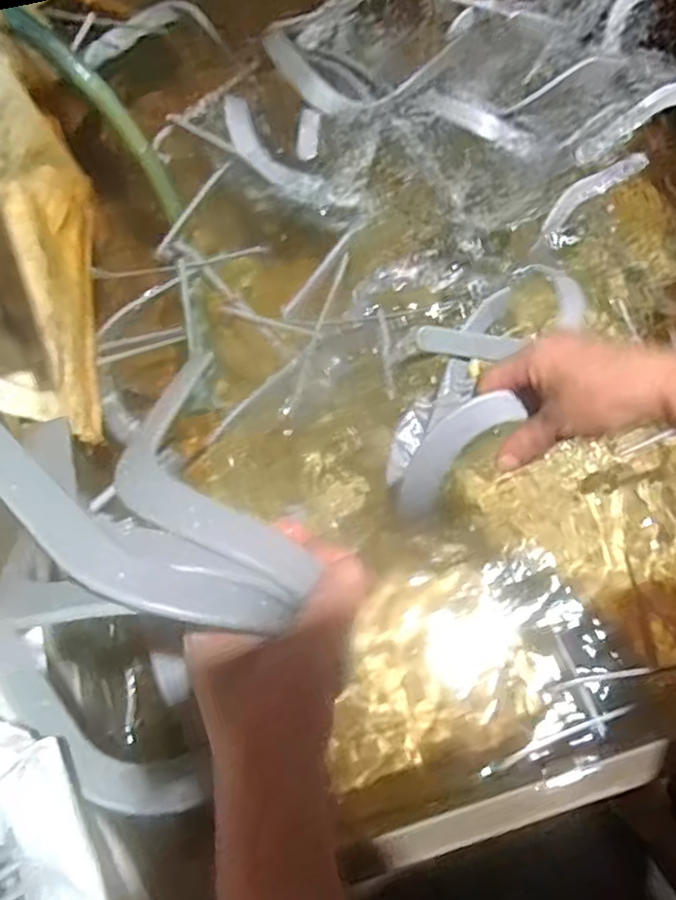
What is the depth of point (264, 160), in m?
0.70
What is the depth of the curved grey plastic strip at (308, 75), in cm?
72.2
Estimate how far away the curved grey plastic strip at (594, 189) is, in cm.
70.6
